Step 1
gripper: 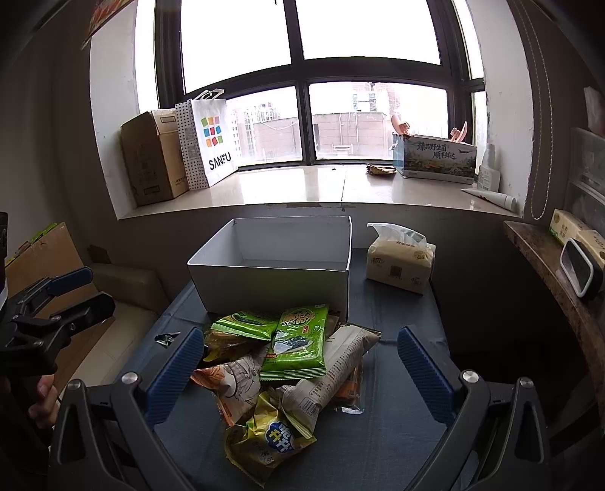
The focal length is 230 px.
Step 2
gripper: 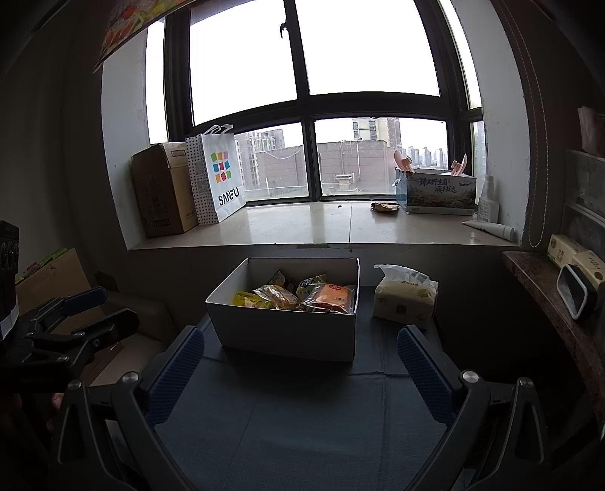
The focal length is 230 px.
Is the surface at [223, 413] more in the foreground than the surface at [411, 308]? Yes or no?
Yes
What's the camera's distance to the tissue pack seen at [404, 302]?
Seen from the camera, the tissue pack seen at [404, 302] lies at a depth of 44.9 cm.
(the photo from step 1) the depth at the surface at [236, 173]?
The z-distance from the camera to the surface at [236, 173] is 108.8 cm.
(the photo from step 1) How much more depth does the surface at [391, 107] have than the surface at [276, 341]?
From the camera, the surface at [391, 107] is more distant than the surface at [276, 341] by 53.9 cm.
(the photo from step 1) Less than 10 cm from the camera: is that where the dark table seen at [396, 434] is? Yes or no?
No
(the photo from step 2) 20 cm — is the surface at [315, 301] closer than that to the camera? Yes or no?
No
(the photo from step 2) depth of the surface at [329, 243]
The camera sees the surface at [329, 243] at a depth of 60.9 cm.
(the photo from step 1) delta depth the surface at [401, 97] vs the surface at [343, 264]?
The extra depth of the surface at [401, 97] over the surface at [343, 264] is 25.0 cm.
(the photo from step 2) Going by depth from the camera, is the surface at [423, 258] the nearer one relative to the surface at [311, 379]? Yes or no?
No
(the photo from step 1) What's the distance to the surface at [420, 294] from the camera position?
The camera sees the surface at [420, 294] at a depth of 42.9 cm.
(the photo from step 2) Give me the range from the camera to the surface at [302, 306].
From where the picture was taken, the surface at [302, 306] is about 49.6 cm away.
